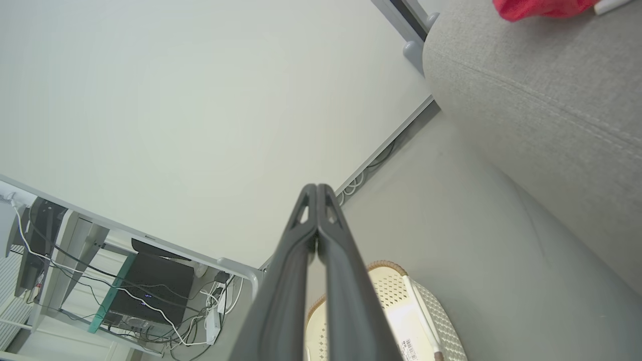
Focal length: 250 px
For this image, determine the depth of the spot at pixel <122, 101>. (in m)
Approx. 0.59 metres

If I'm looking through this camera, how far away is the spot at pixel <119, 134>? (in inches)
Approx. 25 inches

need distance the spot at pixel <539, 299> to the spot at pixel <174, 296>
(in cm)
Approx. 196 centimetres

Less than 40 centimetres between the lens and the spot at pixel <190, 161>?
No

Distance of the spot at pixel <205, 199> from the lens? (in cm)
Approx. 78 centimetres

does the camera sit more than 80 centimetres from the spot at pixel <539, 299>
No

